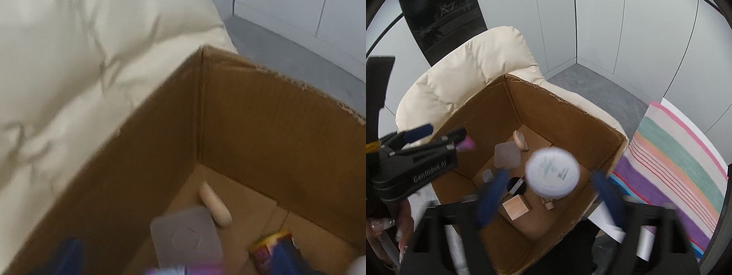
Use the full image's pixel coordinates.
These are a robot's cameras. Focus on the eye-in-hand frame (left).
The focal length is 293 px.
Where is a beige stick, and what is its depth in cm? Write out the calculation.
Location: (214, 205)
Endpoints: (200, 184), (228, 226)
Apparent span = sqrt((228 - 200)^2 + (226 - 184)^2) = 50 px
True span ≈ 6.1 cm
Distance = focal length * true span / apparent span = 293 * 6.1 / 50 = 35.7 cm
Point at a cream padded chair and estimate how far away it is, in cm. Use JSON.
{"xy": [24, 129], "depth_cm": 30.1}
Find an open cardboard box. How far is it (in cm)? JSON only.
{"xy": [320, 139], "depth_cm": 24.9}
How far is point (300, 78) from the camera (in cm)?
102.9
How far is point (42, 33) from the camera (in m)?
0.272
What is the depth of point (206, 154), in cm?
39.1
